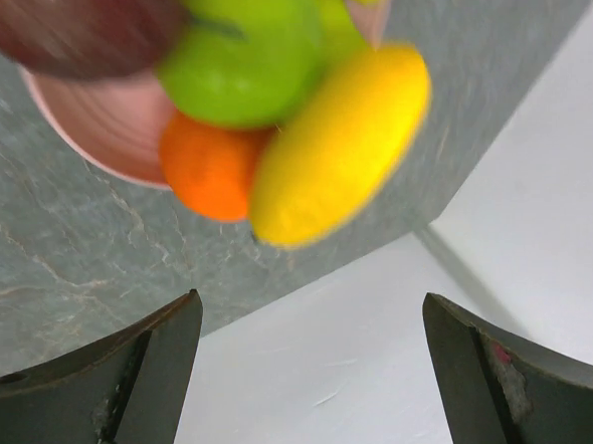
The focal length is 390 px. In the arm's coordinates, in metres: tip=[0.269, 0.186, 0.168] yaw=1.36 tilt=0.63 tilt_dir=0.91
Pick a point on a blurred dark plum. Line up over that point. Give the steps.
Blurred dark plum: at (82, 34)
Going straight down, the gripper lands at: (195, 125)
Offset right in the picture ≈ -0.024 m
Offset up in the picture ≈ 0.068 m
Picture right, in the arm's axes = (cos(yaw), sin(yaw)) = (cos(1.36), sin(1.36)) = (0.209, 0.978)
Picture up, in the arm's axes = (-sin(yaw), cos(yaw)) = (-0.978, 0.209)
Move = offset right · picture right + offset up · picture up = -0.024 · (0.209, 0.978) + 0.068 · (-0.978, 0.209) = (-0.072, -0.009) m
New position = tip + move = (0.269, 0.186) + (-0.072, -0.009) = (0.197, 0.177) m
Distance to move = √((-0.072)² + (-0.009)²) = 0.073 m
Lined up before the move (within 0.02 m)? 0.073 ≥ 0.02, so no
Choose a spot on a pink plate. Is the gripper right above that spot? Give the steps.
Pink plate: at (108, 124)
Going straight down, the gripper lands at: (195, 125)
Offset right in the picture ≈ -0.036 m
Offset up in the picture ≈ -0.022 m
Picture right, in the arm's axes = (cos(yaw), sin(yaw)) = (cos(1.36), sin(1.36)) = (0.209, 0.978)
Picture up, in the arm's axes = (-sin(yaw), cos(yaw)) = (-0.978, 0.209)
Move = offset right · picture right + offset up · picture up = -0.036 · (0.209, 0.978) + (-0.022) · (-0.978, 0.209) = (0.014, -0.040) m
New position = tip + move = (0.269, 0.186) + (0.014, -0.040) = (0.283, 0.146) m
Distance to move = √(0.014² + (-0.040)²) = 0.042 m
Lined up (within 0.02 m)? 0.042 ≥ 0.02, so no
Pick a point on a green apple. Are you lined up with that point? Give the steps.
Green apple: at (243, 54)
Going straight down, the gripper lands at: (195, 125)
Offset right in the picture ≈ 0.026 m
Offset up in the picture ≈ 0.037 m
Picture right, in the arm's axes = (cos(yaw), sin(yaw)) = (cos(1.36), sin(1.36)) = (0.209, 0.978)
Picture up, in the arm's axes = (-sin(yaw), cos(yaw)) = (-0.978, 0.209)
Move = offset right · picture right + offset up · picture up = 0.026 · (0.209, 0.978) + 0.037 · (-0.978, 0.209) = (-0.031, 0.033) m
New position = tip + move = (0.269, 0.186) + (-0.031, 0.033) = (0.238, 0.219) m
Distance to move = √((-0.031)² + 0.033²) = 0.045 m
Lined up (within 0.02 m)? 0.045 ≥ 0.02, so no
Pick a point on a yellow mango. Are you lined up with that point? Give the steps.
Yellow mango: at (339, 145)
Going straight down, the gripper lands at: (195, 125)
Offset right in the picture ≈ 0.047 m
Offset up in the picture ≈ 0.004 m
Picture right, in the arm's axes = (cos(yaw), sin(yaw)) = (cos(1.36), sin(1.36)) = (0.209, 0.978)
Picture up, in the arm's axes = (-sin(yaw), cos(yaw)) = (-0.978, 0.209)
Move = offset right · picture right + offset up · picture up = 0.047 · (0.209, 0.978) + 0.004 · (-0.978, 0.209) = (0.006, 0.047) m
New position = tip + move = (0.269, 0.186) + (0.006, 0.047) = (0.275, 0.233) m
Distance to move = √(0.006² + 0.047²) = 0.047 m
Lined up (within 0.02 m)? 0.047 ≥ 0.02, so no
